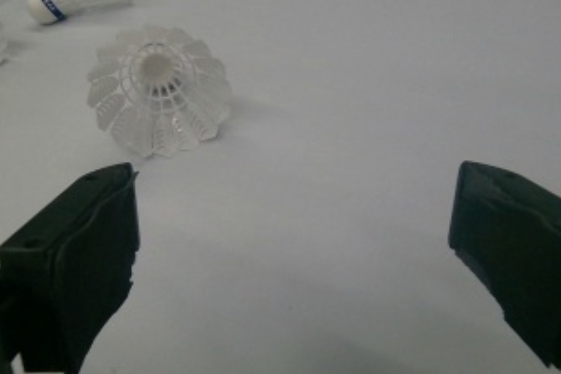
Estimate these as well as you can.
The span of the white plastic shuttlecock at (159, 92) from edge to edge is 6.4 cm.
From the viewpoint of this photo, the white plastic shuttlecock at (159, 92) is 18.9 cm away.
